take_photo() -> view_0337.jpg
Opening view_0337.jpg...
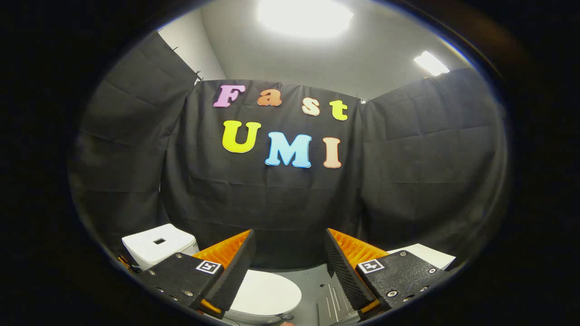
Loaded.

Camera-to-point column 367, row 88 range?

246.1 centimetres

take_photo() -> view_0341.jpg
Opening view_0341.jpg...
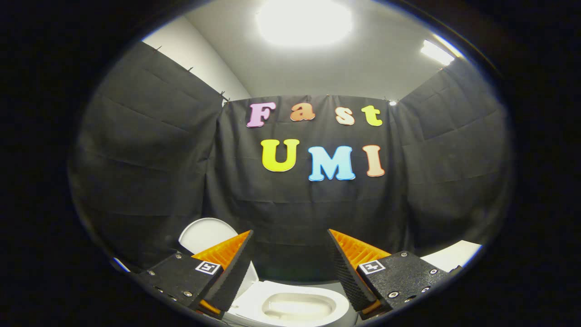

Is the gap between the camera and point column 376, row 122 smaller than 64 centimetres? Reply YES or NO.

NO

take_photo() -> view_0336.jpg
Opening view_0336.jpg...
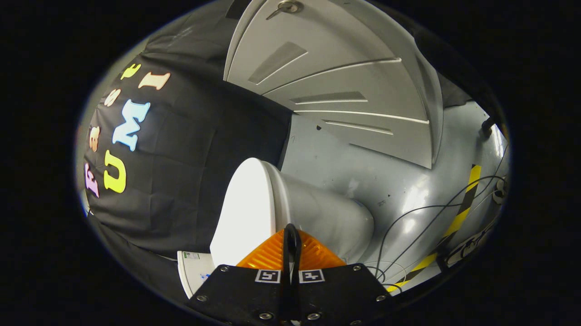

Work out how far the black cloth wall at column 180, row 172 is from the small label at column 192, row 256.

62.8 centimetres

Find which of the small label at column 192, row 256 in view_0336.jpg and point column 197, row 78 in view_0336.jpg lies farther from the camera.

point column 197, row 78 in view_0336.jpg

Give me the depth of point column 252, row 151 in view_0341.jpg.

126.0 centimetres

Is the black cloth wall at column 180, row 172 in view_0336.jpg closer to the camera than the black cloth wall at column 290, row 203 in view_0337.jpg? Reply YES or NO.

YES

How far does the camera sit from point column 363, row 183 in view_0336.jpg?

46.9 centimetres

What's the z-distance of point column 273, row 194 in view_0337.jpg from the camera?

109.5 centimetres

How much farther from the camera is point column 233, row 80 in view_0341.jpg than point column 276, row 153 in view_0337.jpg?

130.1 centimetres

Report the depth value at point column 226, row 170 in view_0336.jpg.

91.3 centimetres

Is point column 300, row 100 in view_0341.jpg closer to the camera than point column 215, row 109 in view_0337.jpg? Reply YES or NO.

NO

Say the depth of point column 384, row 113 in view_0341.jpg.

132.8 centimetres

